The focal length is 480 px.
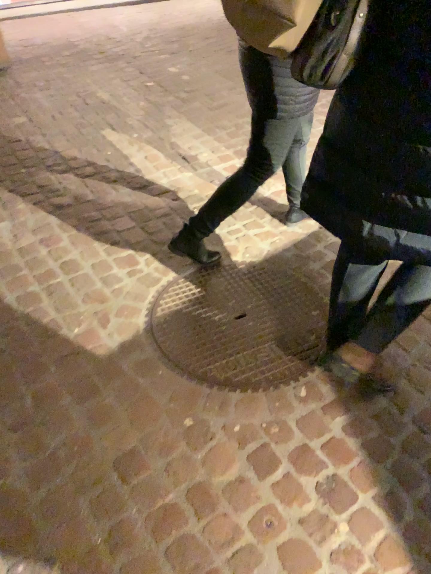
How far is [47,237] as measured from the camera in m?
2.22

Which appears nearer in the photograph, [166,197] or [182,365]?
[182,365]

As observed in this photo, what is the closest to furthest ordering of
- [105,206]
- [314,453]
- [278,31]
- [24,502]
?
[278,31], [24,502], [314,453], [105,206]

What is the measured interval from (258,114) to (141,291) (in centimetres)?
82

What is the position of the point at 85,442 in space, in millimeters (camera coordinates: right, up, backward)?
(-383, -477, -1420)

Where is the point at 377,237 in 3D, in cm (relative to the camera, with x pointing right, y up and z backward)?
(40, 11, -117)

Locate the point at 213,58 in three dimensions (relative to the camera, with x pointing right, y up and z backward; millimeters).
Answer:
(-12, 2004, -4312)

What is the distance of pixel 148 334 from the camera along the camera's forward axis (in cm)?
178

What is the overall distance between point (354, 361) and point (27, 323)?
117 centimetres

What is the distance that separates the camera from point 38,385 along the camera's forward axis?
157 centimetres

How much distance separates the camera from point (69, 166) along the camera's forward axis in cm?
273

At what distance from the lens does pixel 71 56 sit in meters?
4.07

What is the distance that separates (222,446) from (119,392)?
0.39m

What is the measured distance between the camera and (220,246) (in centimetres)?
222

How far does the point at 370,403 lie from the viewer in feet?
5.10

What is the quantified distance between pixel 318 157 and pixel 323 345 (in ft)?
2.59

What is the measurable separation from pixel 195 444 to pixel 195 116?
2.51 metres

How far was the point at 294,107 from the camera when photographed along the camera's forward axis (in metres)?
1.62

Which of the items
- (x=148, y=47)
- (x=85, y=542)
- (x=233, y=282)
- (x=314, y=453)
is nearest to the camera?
(x=85, y=542)

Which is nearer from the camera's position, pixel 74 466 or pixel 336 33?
pixel 336 33

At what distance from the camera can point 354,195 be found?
1139 millimetres

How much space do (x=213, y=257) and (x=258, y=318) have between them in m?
0.42
